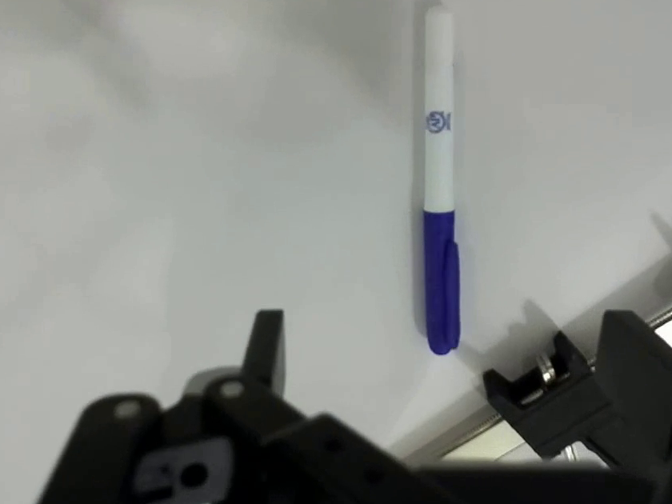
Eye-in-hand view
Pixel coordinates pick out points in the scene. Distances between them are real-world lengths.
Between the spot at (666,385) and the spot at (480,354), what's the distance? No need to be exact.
about 14 cm
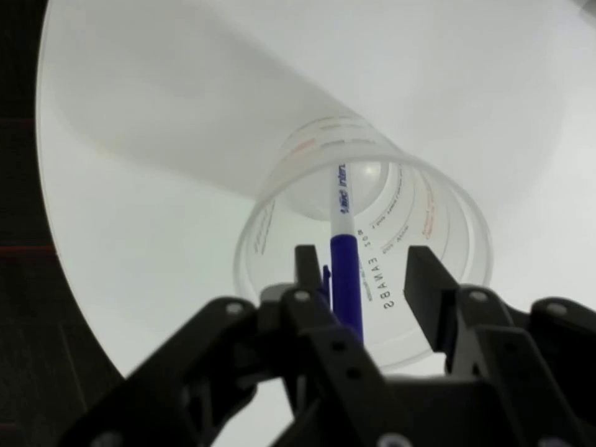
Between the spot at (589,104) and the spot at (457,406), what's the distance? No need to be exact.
about 23 cm
